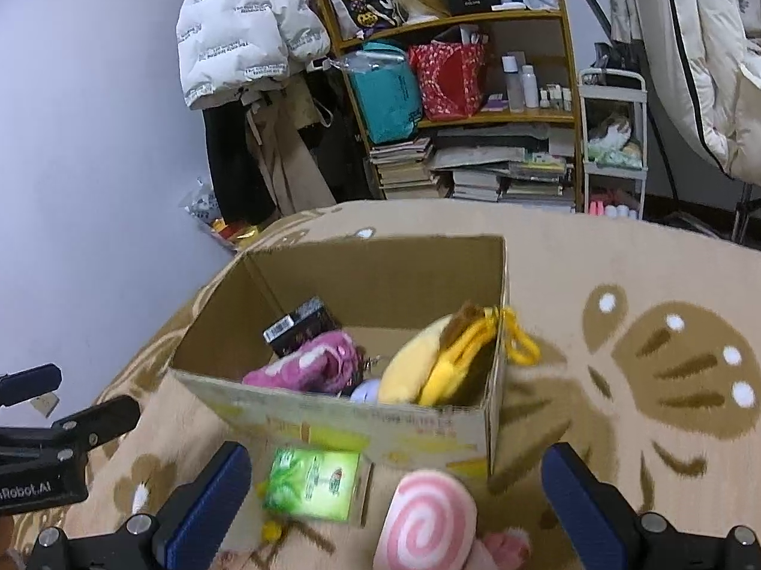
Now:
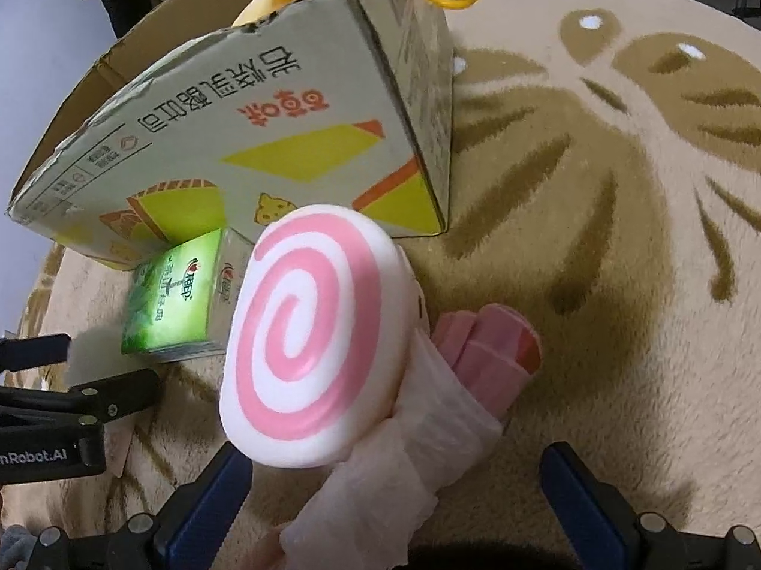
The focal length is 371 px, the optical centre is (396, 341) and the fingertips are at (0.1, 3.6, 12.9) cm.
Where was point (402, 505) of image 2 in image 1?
out of view
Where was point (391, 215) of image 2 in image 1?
[464, 471]
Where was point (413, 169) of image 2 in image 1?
[484, 460]
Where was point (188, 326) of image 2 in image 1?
[334, 510]
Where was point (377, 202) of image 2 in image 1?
[459, 466]
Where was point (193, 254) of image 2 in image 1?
[337, 464]
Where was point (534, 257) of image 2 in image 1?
[535, 497]
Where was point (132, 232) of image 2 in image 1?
[283, 430]
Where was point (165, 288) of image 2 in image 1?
[313, 480]
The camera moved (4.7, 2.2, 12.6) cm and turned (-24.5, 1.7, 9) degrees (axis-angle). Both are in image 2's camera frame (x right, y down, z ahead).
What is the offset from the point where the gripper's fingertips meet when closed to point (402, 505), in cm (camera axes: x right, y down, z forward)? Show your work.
In image 1: out of view, so can't triangulate
Depth by eye: about 7.9 cm
Right of the camera: about 0.1 cm
Down from the camera: about 3.7 cm
Offset = (right, down, depth) - fingertips = (0.1, 3.7, 7.9) - (0.1, 3.6, 12.9) = (0.0, 0.1, -5.0) cm
If I closed now, would that point be between the fingertips? maybe
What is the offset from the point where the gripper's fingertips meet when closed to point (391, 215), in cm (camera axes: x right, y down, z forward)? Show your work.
In image 1: (464, 471)
Lens distortion: too large to triangulate
Depth by eye: about 13.7 cm
Right of the camera: about -0.2 cm
Down from the camera: about -4.9 cm
Offset = (right, down, depth) - fingertips = (-0.2, -4.9, 13.7) - (0.1, 3.6, 12.9) = (-0.3, -8.5, 0.8) cm
If I closed now, would that point be between the fingertips? no
